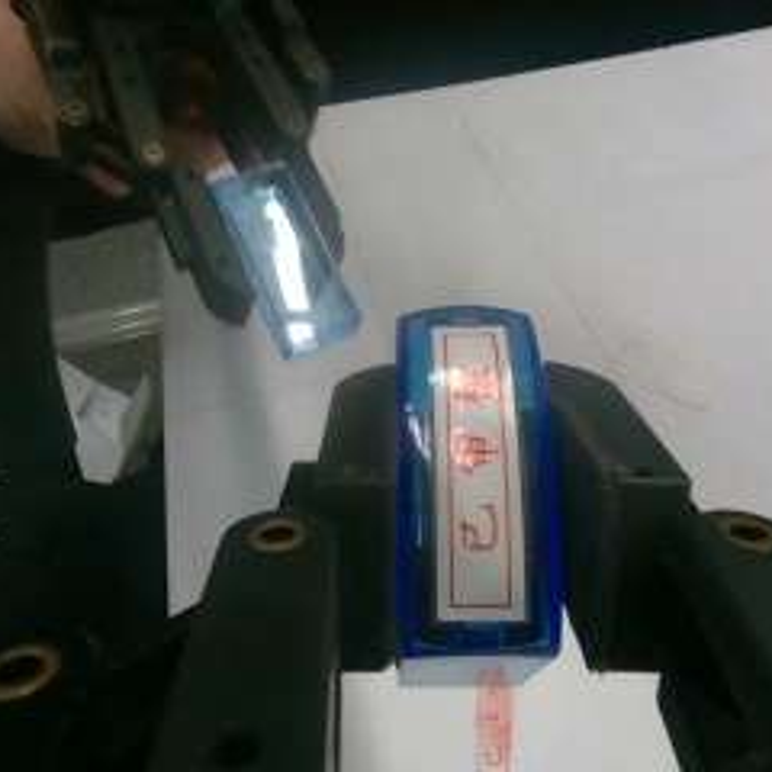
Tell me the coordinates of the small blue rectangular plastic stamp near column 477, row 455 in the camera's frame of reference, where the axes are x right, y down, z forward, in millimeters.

(9, 9, 89)

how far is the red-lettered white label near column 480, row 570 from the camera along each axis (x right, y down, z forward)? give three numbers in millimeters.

(9, 23, 85)

